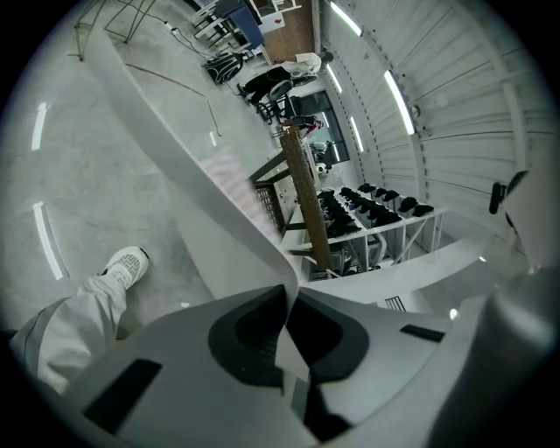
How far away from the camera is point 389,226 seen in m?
0.941

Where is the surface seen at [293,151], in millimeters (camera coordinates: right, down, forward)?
(41, -231, 406)

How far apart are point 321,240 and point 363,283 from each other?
0.907 metres

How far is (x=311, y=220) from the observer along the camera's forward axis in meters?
0.477

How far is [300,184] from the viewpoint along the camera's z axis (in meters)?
0.441

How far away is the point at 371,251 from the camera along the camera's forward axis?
1.123 metres

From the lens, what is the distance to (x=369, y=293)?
91.0 cm

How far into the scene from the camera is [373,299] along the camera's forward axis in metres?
0.858

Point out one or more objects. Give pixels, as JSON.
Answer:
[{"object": "cloth", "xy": [175, 148]}]

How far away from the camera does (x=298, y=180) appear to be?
17.25 inches

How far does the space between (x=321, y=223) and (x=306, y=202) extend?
9.7 centimetres

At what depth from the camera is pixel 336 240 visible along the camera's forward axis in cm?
111.2

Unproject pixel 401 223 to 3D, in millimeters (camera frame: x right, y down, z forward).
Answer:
(1013, 18, 886)
